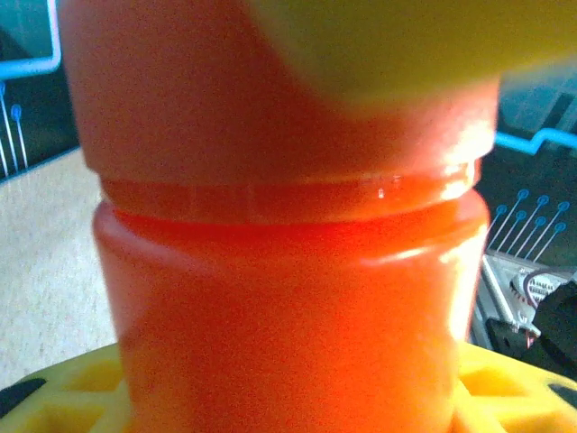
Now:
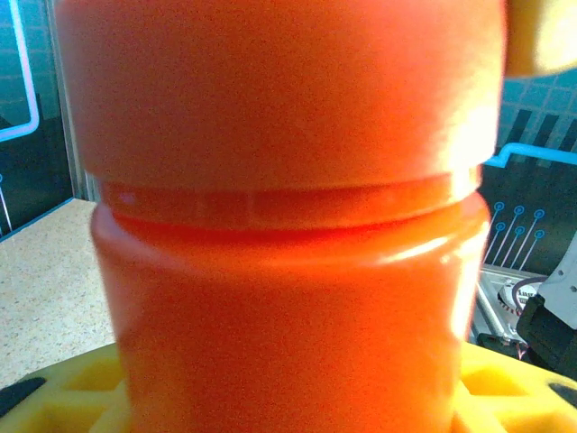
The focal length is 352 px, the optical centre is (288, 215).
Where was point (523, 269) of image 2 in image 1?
[537, 261]
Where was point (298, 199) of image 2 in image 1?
moved
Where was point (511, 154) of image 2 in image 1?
[544, 141]
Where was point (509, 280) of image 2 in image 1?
[523, 269]
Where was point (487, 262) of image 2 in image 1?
[501, 250]
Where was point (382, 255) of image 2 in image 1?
moved
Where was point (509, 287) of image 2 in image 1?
[523, 276]
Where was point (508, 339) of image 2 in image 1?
[517, 326]
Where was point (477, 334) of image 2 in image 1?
[486, 318]
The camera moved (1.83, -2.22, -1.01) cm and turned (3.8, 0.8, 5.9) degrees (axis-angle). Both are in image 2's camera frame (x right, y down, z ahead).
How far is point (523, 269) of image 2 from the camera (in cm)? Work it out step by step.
Same point in image 1: (537, 261)
Lens distortion: small
Without the rotation = (537, 261) rotated by (-3.8, -0.8, -5.9) degrees = (536, 259)
Disparity in x = 536 − 523 = 13 px
Pixels from centre = 536 − 288 = 248 px
Depth = (focal length × move right − pixels from centre × move ahead) / disparity = (352 × 1.83 − 248 × (-1.01)) / 13 = (644.16 − (-250.48)) / 13 = 894.64 / 13 = 68.8 cm
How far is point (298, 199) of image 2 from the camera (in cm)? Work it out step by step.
Same point in image 1: it moved, so can't triangulate
Estimated depth ≈ 4.6 cm
